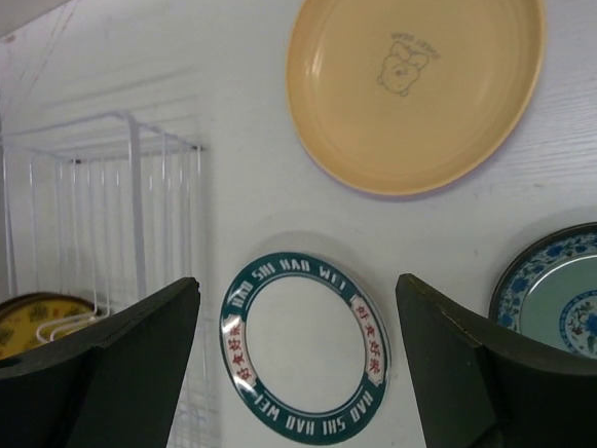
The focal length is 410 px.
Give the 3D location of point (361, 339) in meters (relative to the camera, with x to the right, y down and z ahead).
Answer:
(0.055, 0.100, 0.349)

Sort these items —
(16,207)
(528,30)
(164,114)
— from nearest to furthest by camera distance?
(528,30)
(164,114)
(16,207)

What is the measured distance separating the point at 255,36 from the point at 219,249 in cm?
22.2

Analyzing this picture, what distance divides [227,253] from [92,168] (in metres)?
0.257

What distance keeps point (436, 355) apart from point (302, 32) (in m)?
0.318

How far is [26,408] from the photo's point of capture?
0.061 meters

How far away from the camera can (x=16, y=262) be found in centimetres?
68.3

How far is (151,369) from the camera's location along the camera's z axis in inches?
4.19

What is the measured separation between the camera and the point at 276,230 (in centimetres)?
40.7

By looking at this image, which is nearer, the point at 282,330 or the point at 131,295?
the point at 282,330

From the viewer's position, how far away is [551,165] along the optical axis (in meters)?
0.281

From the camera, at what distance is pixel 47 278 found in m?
0.635

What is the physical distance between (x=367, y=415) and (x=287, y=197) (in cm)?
20.9

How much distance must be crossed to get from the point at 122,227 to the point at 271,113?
10.46 inches

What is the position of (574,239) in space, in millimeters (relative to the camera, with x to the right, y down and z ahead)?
(187, 11, 266)

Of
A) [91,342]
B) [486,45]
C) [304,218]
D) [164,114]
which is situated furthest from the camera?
[164,114]

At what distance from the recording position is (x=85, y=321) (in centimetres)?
52.8

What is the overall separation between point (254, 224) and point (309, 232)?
0.066 m

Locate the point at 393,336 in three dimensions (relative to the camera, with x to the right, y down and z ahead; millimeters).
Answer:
(83, 98, 350)

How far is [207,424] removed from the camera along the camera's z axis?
0.476 meters

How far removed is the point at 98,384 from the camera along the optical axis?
81 millimetres

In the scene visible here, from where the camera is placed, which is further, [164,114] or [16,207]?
[16,207]
